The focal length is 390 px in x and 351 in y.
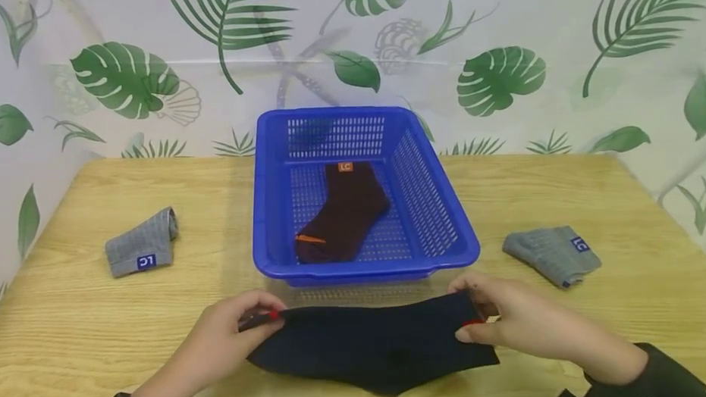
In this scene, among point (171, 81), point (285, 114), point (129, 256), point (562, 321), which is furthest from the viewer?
point (285, 114)

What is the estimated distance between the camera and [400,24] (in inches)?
21.98

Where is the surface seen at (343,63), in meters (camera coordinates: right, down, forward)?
(-0.015, -0.235, 0.601)

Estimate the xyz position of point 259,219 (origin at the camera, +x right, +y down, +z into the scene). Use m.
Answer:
(-0.116, 0.028, 0.482)

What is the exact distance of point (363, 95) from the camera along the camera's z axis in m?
0.657

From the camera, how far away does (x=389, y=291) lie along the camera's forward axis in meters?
0.543

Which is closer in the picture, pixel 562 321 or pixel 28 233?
pixel 562 321

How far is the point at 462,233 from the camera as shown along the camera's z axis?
0.496m

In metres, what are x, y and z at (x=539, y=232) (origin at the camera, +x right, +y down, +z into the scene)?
(0.278, 0.055, 0.616)

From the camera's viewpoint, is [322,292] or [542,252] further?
[542,252]

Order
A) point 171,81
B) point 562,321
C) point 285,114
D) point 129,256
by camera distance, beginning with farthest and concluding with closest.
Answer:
point 285,114
point 171,81
point 129,256
point 562,321

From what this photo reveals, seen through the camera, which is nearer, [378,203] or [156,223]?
[156,223]

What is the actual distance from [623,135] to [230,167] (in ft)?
2.406

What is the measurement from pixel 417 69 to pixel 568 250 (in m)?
0.376

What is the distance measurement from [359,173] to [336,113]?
4.77 inches

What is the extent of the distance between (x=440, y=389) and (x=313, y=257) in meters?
0.226

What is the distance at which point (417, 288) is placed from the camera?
0.541m

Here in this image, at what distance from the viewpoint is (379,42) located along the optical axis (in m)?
0.579

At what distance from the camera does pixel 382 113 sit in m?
0.677

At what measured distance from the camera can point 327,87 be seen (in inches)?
25.05

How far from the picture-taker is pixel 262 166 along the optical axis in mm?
558

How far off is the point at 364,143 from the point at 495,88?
0.239 m

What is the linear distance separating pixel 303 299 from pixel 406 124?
360mm
